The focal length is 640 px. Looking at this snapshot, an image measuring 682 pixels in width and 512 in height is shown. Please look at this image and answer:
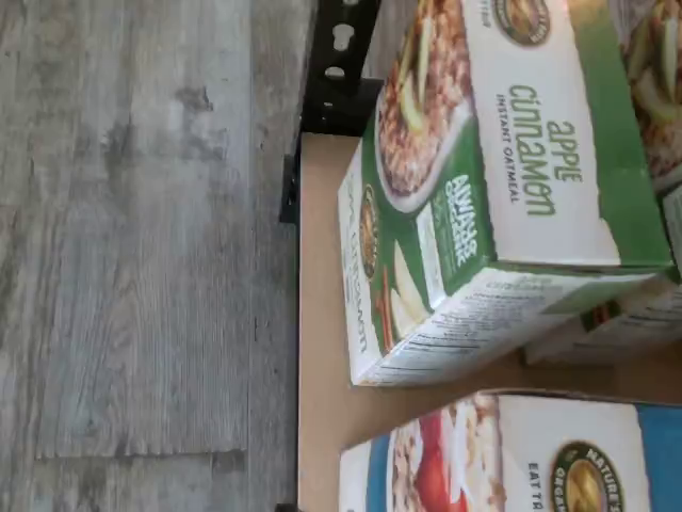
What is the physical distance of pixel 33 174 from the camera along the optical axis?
1.568 feet

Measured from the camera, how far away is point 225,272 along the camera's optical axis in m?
0.472

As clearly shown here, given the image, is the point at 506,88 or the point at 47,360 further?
the point at 47,360

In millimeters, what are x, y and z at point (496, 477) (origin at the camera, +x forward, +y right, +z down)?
(170, 38, 55)

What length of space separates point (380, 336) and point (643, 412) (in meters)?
0.138

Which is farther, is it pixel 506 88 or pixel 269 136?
pixel 269 136

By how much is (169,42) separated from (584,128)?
0.420 metres

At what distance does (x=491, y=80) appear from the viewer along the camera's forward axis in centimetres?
21.6

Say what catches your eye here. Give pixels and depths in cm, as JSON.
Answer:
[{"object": "tan shelf board", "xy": [321, 320], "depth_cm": 38.8}, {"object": "green apple cinnamon box", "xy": [490, 181], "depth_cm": 20.2}]

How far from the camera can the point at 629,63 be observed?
11.94 inches

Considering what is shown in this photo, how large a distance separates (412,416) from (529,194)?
0.204 m

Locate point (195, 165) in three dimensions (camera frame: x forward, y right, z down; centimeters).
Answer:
(50.1, -12.0, -7.9)

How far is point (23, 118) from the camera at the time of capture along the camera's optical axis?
49.3 centimetres

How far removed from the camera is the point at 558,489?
169mm

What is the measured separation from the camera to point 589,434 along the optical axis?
176 mm

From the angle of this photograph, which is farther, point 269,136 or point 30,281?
point 269,136

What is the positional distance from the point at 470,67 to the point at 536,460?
12.6 cm

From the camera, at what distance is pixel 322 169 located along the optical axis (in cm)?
42.5
